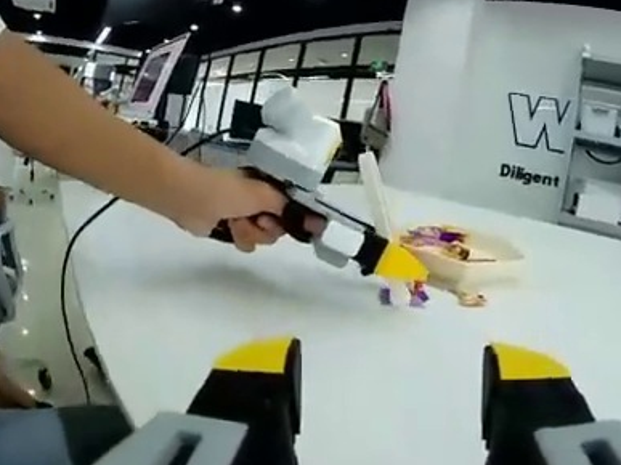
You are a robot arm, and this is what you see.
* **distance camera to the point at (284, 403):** 0.08 meters
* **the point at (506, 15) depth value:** 2.12 meters
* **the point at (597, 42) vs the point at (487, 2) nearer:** the point at (597, 42)
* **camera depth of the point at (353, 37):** 3.68 meters
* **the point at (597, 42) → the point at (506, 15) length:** 0.87 meters
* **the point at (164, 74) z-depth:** 0.76 meters
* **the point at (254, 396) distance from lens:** 0.08 meters
